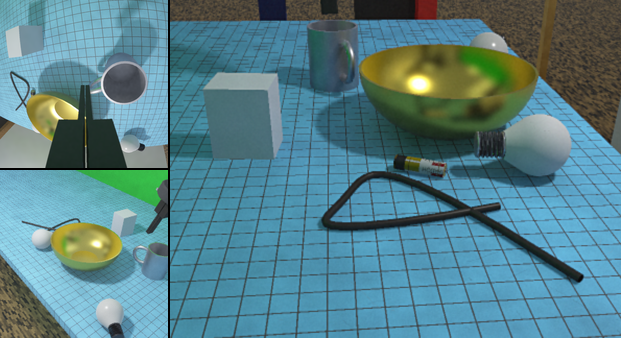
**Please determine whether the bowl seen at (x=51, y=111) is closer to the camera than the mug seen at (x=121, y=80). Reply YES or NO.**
NO

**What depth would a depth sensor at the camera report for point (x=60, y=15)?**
0.19 meters

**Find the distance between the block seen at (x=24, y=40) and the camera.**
0.17 meters

